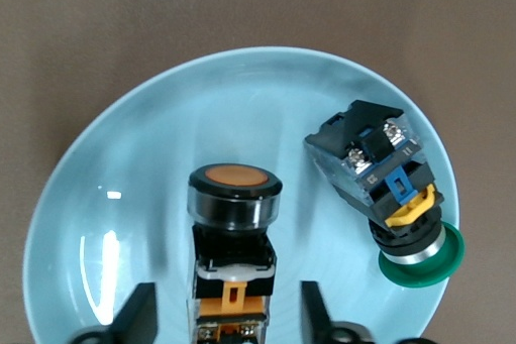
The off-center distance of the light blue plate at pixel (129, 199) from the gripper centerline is 0.040 m left.
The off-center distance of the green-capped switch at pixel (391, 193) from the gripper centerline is 0.062 m right.
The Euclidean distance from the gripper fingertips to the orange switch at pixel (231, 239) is 0.041 m.
